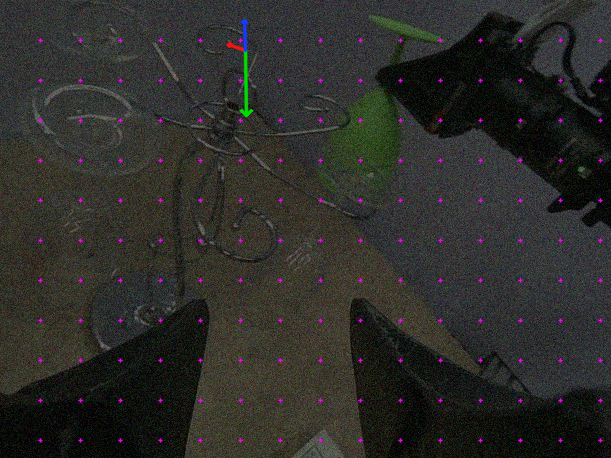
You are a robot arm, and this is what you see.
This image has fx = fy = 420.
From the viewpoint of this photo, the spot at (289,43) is 0.882 meters away.
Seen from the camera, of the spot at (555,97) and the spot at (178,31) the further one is the spot at (178,31).
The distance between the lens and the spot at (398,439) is 0.079 meters.
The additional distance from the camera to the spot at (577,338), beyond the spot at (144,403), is 0.575 meters.
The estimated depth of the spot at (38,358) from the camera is 0.440 meters.
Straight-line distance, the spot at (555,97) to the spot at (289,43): 0.684 meters.
